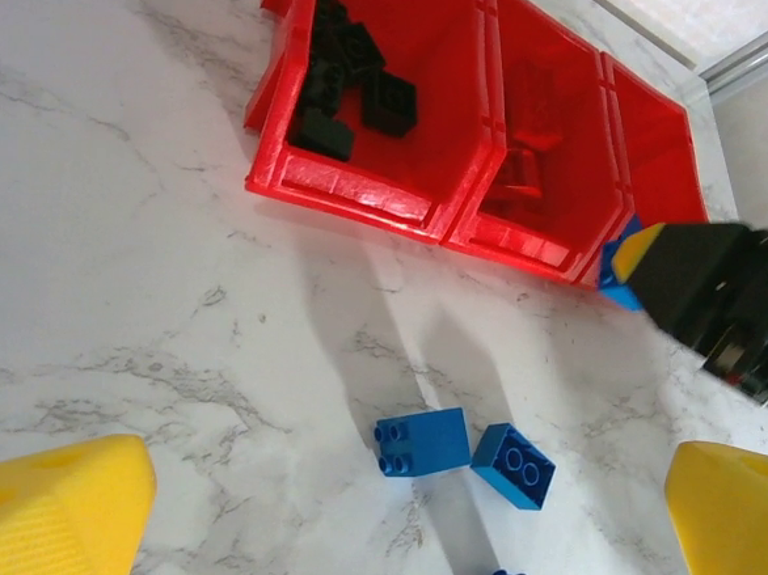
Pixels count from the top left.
The distance from the fingertips to the black bricks seen at column 347, row 85 is 29.0 cm.
